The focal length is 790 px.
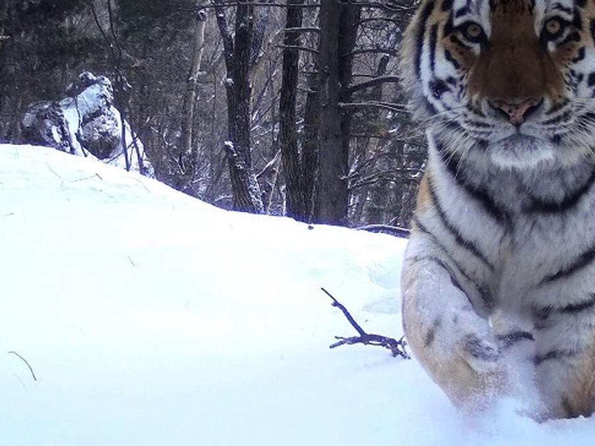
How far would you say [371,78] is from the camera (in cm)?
1167

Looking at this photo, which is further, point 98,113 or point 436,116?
point 98,113

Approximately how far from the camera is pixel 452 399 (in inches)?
79.5

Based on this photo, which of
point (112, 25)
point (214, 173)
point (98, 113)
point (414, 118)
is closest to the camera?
point (414, 118)

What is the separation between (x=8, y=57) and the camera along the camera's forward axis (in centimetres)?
1958

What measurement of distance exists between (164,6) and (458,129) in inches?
368

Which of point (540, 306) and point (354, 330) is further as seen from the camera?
point (354, 330)

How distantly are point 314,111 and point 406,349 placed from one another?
341 inches

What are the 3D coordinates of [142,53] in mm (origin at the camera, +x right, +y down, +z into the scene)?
(-4276, -4670, 21821)

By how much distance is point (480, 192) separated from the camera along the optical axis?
2267 millimetres

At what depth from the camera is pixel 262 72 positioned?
85.1 ft

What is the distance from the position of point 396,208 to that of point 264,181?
5218 millimetres

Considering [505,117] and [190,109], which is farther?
[190,109]

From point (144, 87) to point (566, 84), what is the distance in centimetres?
1955

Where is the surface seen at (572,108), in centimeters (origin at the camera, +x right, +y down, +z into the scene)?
(74, -31, 216)

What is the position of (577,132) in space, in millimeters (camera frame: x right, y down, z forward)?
(760, -246, 2179)

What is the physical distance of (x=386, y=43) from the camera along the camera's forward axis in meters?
13.5

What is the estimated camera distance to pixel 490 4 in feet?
7.24

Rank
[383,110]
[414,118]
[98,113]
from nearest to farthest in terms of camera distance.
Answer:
[414,118] < [383,110] < [98,113]

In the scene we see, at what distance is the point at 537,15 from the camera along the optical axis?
7.09ft

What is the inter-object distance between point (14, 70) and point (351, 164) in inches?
344

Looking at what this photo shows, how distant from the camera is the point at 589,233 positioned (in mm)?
2186

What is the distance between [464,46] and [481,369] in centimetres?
91
